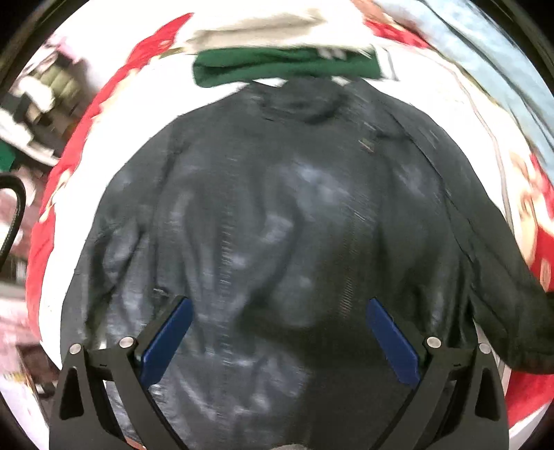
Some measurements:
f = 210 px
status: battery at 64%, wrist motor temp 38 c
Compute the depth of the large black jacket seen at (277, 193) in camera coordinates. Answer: The photo places the large black jacket seen at (277, 193) at a depth of 0.217 m.
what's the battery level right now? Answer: 64%
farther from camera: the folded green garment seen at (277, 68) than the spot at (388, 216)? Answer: yes
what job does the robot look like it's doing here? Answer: handling or folding clothes
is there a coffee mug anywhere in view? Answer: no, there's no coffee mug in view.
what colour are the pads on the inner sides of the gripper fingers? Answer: they're blue.
